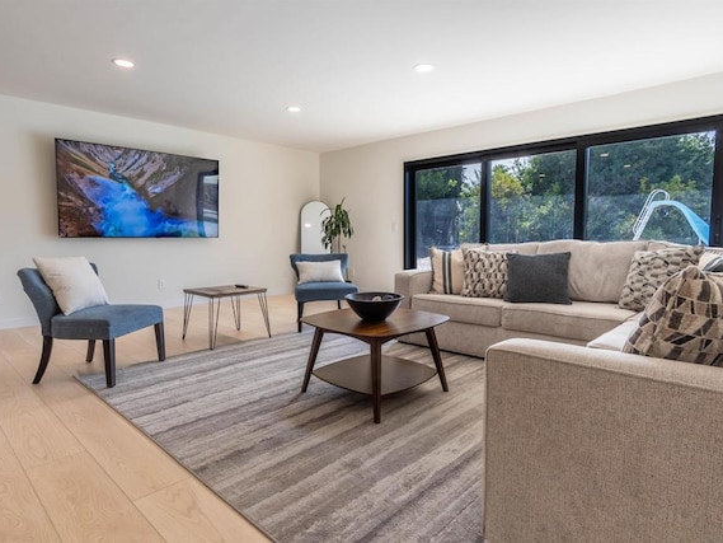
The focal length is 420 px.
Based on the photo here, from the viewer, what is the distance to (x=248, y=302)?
5759 mm

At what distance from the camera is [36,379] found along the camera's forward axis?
2.63 meters

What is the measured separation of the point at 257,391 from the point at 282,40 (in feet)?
7.60

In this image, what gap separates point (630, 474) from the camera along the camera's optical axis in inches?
38.2

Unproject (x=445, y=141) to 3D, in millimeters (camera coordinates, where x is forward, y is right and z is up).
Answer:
(5267, 1044, 1614)

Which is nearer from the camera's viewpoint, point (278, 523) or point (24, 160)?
point (278, 523)

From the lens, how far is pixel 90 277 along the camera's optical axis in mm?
2962

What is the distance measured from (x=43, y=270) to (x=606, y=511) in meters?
3.19

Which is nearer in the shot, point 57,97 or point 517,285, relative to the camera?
point 517,285

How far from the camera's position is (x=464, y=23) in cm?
266

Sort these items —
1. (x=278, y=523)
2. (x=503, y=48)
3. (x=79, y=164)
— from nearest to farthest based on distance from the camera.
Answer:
(x=278, y=523) < (x=503, y=48) < (x=79, y=164)

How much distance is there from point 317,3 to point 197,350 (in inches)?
104

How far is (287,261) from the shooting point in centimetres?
651

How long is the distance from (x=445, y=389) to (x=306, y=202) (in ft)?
15.7

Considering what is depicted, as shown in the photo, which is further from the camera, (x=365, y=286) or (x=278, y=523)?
(x=365, y=286)

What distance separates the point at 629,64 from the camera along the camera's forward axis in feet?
10.7

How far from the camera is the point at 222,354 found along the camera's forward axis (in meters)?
3.31

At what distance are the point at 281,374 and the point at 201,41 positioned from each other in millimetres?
2329

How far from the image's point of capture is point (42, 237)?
432cm

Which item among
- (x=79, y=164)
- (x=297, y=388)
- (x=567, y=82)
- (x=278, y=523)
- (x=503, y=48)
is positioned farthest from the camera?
(x=79, y=164)

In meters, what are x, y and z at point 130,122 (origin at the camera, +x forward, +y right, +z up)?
(4.80, -2.64, 1.70)

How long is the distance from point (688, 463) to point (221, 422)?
188cm

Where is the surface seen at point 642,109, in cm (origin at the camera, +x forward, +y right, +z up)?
(384, 254, 146)
